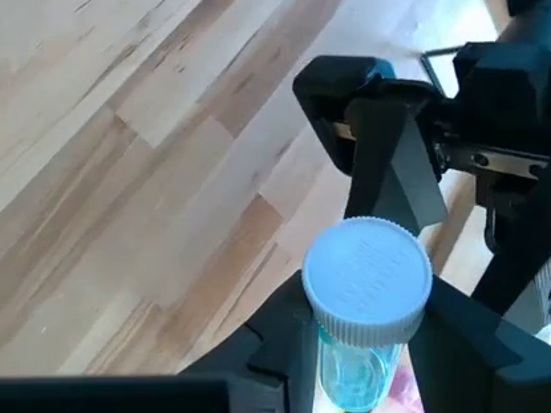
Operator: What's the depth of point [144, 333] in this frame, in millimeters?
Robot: 328 millimeters.
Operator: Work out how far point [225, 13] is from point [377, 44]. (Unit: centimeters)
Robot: 17.7 centimeters.
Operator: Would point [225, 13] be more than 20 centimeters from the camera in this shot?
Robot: Yes.
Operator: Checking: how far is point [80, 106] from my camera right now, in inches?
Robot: 11.2 inches.
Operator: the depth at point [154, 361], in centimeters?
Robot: 33.6 centimeters.
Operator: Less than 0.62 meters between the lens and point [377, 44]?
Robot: Yes.
